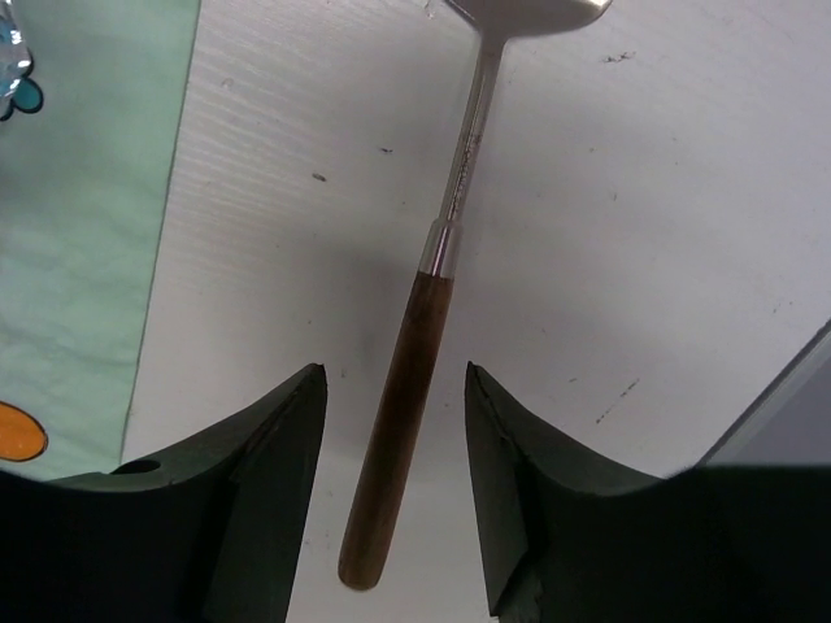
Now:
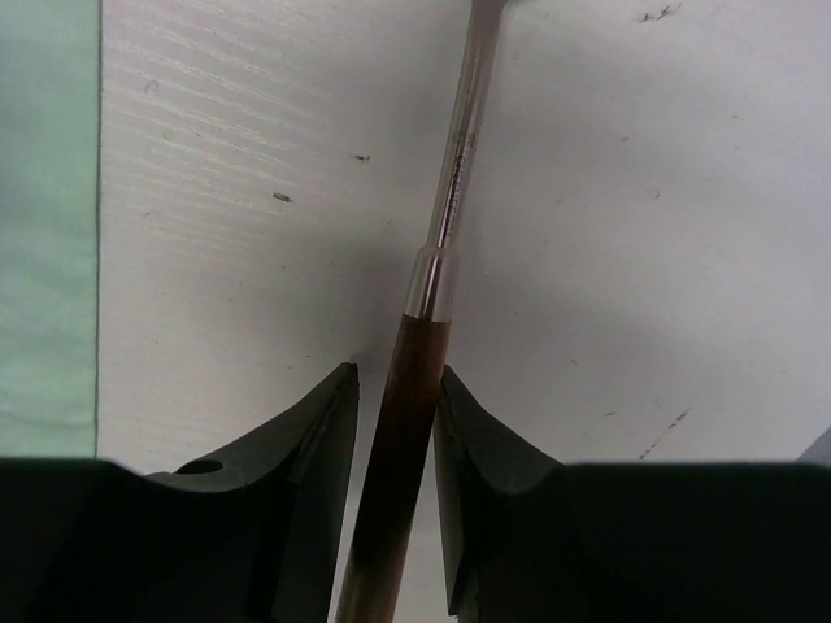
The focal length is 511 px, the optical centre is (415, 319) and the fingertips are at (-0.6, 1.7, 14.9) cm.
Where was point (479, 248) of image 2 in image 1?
[474, 231]
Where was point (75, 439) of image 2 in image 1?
[118, 375]
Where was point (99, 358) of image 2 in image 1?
[150, 304]
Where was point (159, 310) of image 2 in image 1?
[206, 265]
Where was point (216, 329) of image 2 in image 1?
[252, 284]
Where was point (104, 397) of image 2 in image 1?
[148, 339]
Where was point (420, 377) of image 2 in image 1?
[428, 322]
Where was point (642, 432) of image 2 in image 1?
[598, 398]
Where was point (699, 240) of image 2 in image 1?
[647, 236]
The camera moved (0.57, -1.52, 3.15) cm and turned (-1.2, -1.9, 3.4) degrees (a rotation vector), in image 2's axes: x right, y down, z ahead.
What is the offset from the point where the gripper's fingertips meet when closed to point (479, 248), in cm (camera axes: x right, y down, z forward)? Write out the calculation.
Match in image 1: (474, 231)
Lens distortion: small
Without the rotation = (474, 231) rotated by (1.2, 1.9, -3.4) degrees = (486, 216)
Parallax in y = 216 - 248 = -32 px
Pixels from centre = 216 - 319 = -103 px
Depth = (focal length · move down - pixels from centre · move ahead) / parallax = (511 · (-1.52) - (-103) · 3.15) / (-32) = (-776.72 - (-324.45)) / (-32) = -452.27 / (-32) = 14.1 cm
Right of the camera = (x - centre x) · depth / focal length = (479 - 415) · 14.1 / 511 = 1.8 cm
Down from the camera = (y - centre y) · depth / focal length = (248 - 319) · 14.1 / 511 = -2.0 cm
From the fingertips = (right, down, depth) - fingertips = (1.8, -2.0, 14.1) - (-0.6, 1.7, 14.9) = (2.4, -3.7, -0.8) cm
Would the fingertips close on that exact spot? no
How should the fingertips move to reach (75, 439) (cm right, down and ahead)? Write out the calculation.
Match in image 1: (118, 375)
Lens distortion: small
Without the rotation = (118, 375) rotated by (1.2, 1.9, -3.4) degrees = (144, 380)
Parallax in x = 144 - 75 = 69 px
Pixels from centre = 144 - 415 = -271 px
Depth = (focal length · move right - pixels from centre · move ahead) / parallax = (511 · 0.57 - (-271) · 3.15) / 69 = (291.27 - (-853.65)) / 69 = 1144.92 / 69 = 16.6 cm
Right of the camera ≈ -11.3 cm
Down from the camera ≈ 3.9 cm
From the fingertips = (right, down, depth) - fingertips = (-11.3, 3.9, 16.6) - (-0.6, 1.7, 14.9) = (-10.7, 2.2, 1.7) cm
Would the fingertips close on that exact spot? no
